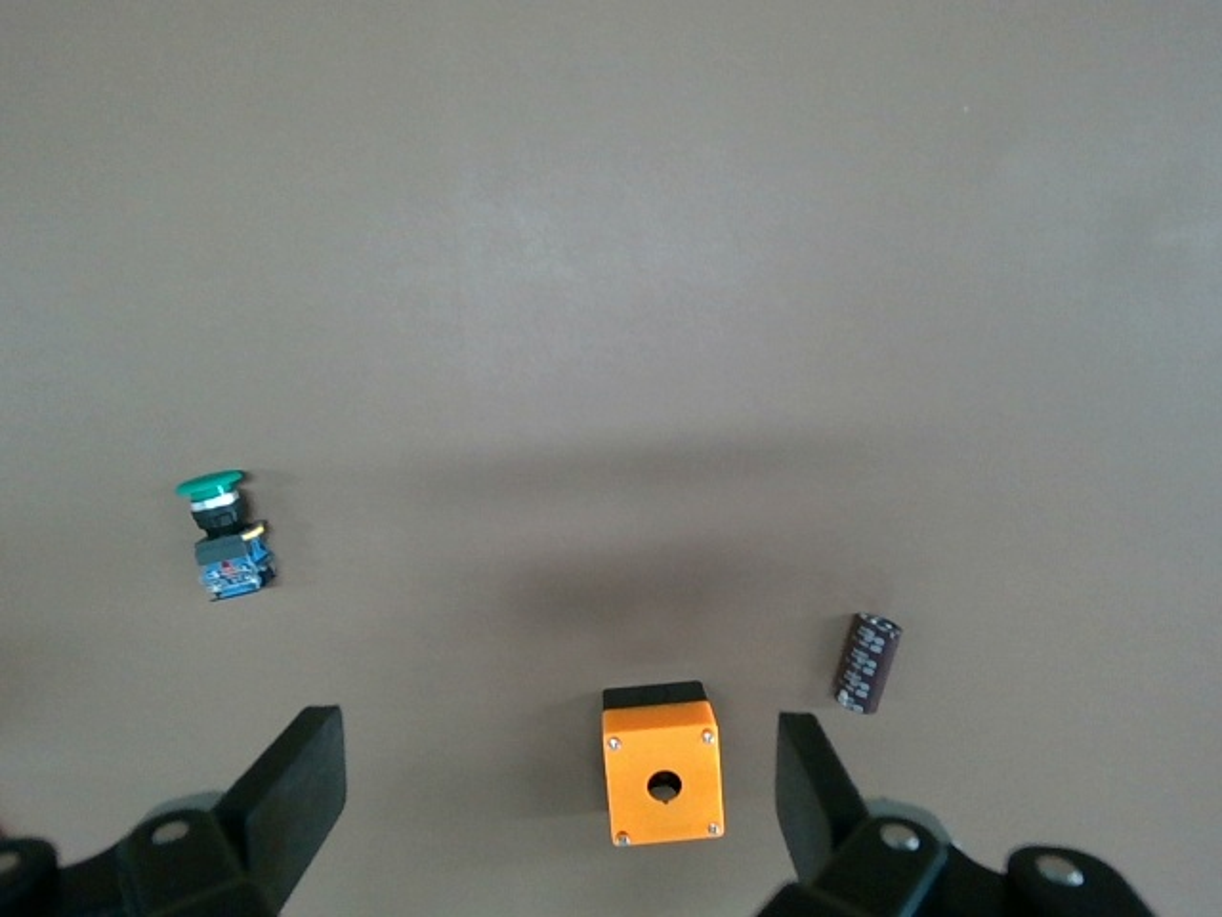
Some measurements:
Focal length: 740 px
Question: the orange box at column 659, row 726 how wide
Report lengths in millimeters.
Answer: Around 71 millimeters across.

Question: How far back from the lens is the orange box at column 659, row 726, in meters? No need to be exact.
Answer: 0.46 meters.

